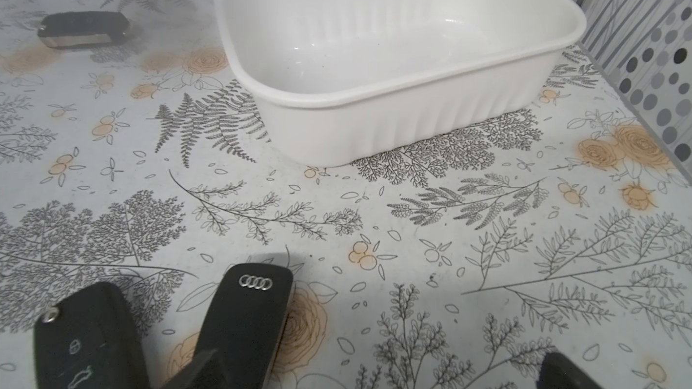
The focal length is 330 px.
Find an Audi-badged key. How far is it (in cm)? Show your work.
Position in the image: (246, 348)
Edges: (199, 335), (274, 359)
Size in the image = √((274 - 199)² + (359 - 335)²) = 79 px
Physical size ≈ 3.5 cm
Distance from the camera = focal length × physical size / size in the image = 330 × 3.5 / 79 = 14.6 cm
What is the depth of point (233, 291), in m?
0.153
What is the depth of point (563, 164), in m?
0.239
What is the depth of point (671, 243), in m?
0.202
